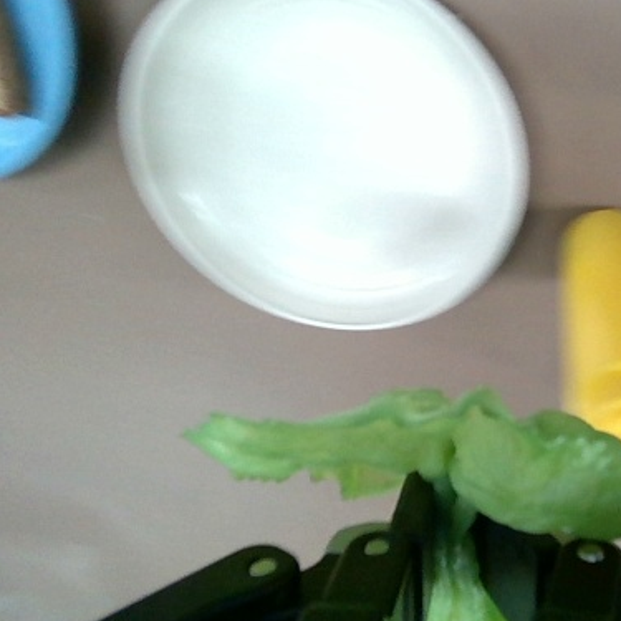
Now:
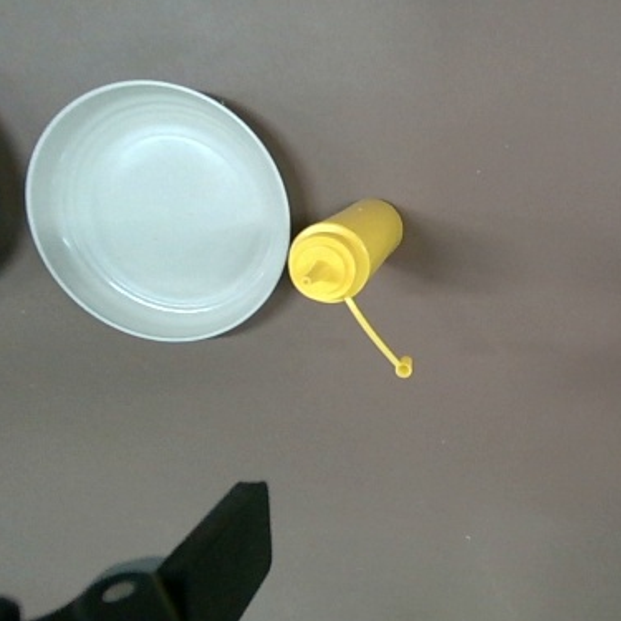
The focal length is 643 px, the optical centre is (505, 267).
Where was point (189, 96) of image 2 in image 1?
[417, 5]
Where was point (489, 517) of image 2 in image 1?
hidden
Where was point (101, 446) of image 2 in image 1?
[180, 380]
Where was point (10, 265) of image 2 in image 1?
[87, 153]
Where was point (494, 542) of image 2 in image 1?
hidden
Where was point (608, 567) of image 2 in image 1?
out of view
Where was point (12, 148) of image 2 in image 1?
out of view
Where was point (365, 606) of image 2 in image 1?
hidden
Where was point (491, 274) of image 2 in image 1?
out of view
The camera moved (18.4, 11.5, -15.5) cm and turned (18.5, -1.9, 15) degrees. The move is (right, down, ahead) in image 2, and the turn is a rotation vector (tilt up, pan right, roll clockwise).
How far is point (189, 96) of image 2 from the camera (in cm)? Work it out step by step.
In image 1: (417, 5)
Lens distortion: small
With the camera's turn undone = (417, 5) rotated by (-18.5, 1.9, -15) degrees = (410, 250)
Disparity in x = 410 − 189 = 221 px
Pixels from centre = 410 − 505 = -95 px
Depth = (focal length × move right − pixels from centre × move ahead) ÷ disparity = (643 × 18.4 − (-95) × (-15.5)) ÷ 221 = (11831.2 − 1472.5) ÷ 221 = 10358.7 ÷ 221 = 46.9 cm
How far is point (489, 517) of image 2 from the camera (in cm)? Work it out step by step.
In image 1: hidden, so can't triangulate
Depth by eye ≈ 56.9 cm
